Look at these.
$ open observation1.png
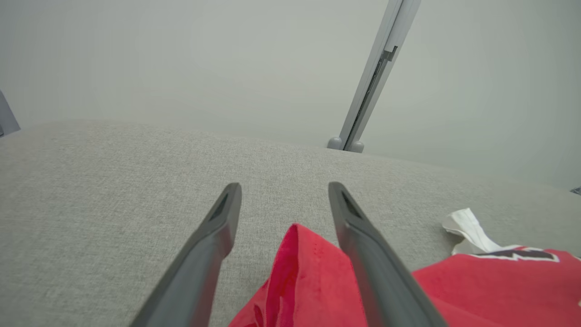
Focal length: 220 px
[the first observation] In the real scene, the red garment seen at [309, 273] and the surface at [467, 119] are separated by 789mm, point to point.
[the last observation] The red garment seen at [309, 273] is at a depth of 103mm.
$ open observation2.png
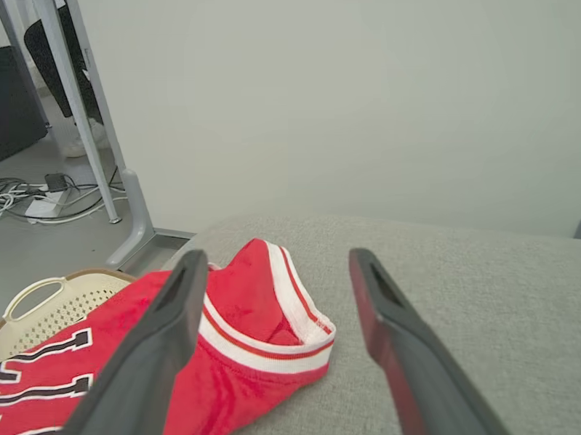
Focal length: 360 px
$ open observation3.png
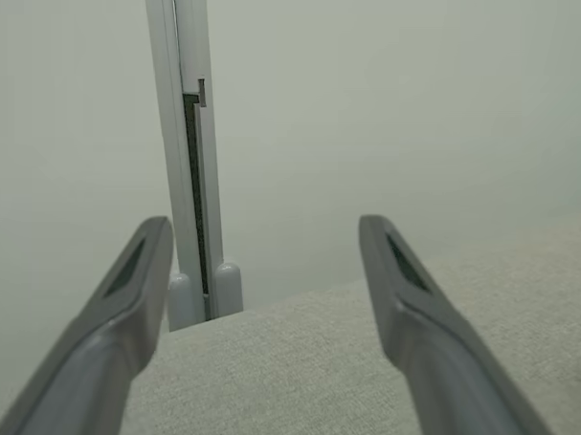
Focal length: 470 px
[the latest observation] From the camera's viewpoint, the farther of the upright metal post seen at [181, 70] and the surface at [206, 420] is the upright metal post seen at [181, 70].
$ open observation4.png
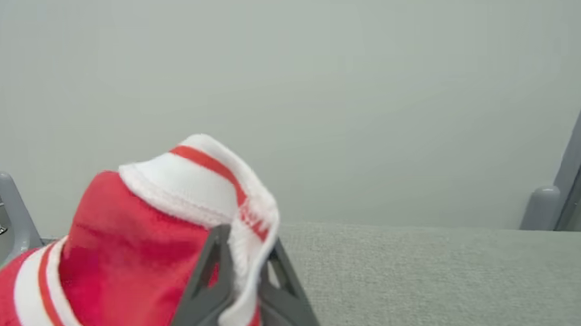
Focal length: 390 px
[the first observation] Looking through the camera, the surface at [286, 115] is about 640mm away.
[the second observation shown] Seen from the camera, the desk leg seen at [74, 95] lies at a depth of 962mm.
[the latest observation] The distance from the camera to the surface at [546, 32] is 538mm.
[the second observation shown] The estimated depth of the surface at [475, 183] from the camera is 648mm.
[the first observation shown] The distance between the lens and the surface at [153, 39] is 508mm.
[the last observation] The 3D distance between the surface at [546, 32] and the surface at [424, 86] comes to 156mm.
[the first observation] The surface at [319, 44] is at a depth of 531mm.
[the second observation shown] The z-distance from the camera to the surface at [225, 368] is 201mm.
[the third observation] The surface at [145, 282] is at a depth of 81mm.
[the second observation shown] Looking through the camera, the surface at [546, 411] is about 188mm away.
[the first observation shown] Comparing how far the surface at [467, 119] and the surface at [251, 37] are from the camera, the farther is the surface at [467, 119].
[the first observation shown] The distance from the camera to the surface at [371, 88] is 612mm.
